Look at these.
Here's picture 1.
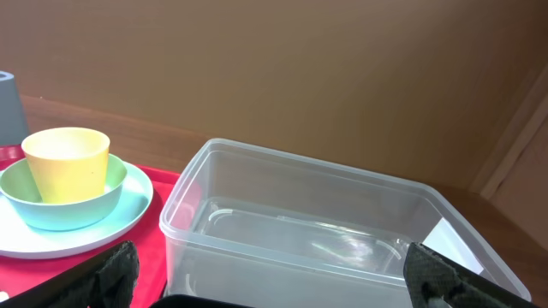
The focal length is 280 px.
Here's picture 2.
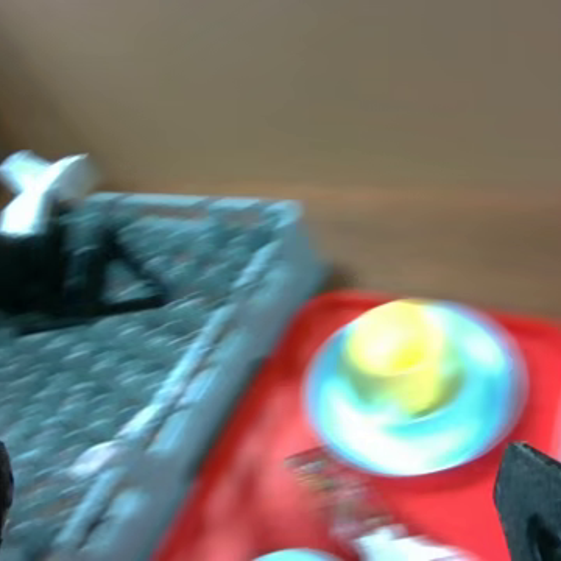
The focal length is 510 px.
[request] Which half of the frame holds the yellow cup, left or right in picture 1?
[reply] left
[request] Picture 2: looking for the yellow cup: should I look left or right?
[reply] right
